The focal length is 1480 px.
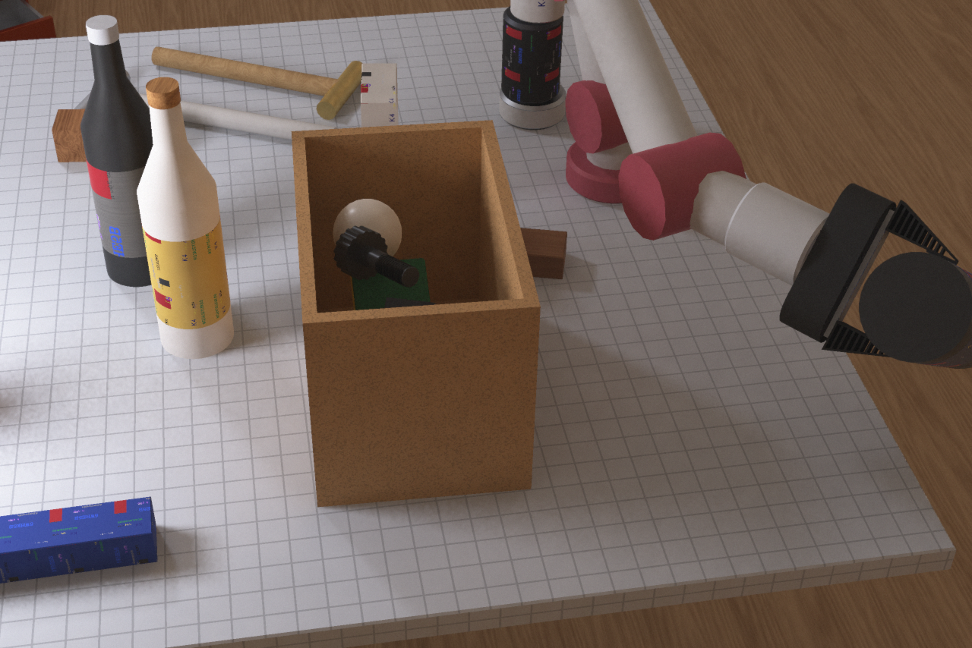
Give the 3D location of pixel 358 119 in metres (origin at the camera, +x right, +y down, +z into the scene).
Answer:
(-0.163, -0.262, 1.888)

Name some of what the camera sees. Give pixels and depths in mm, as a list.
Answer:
- bottle [116, 155]: 1505 mm
- bolt [370, 257]: 1359 mm

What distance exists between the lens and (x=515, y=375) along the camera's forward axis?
129.3cm

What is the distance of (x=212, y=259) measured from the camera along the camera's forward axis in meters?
1.460

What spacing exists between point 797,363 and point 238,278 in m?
0.612

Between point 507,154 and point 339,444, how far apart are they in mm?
624

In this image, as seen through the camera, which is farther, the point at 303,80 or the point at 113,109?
the point at 303,80

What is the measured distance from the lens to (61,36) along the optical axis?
3.340 m

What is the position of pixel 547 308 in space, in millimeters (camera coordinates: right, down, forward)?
(66, -17, 1596)

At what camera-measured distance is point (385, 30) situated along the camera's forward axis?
207.1cm

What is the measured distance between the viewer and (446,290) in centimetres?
159.1

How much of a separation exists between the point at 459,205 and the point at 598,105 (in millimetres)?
251

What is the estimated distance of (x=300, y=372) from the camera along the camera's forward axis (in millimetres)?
1508

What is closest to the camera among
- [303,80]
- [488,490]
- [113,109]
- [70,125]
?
[488,490]

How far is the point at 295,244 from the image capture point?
5.506ft

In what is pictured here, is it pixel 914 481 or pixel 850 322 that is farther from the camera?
pixel 850 322

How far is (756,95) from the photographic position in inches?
125.62

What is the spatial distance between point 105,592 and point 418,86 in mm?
901
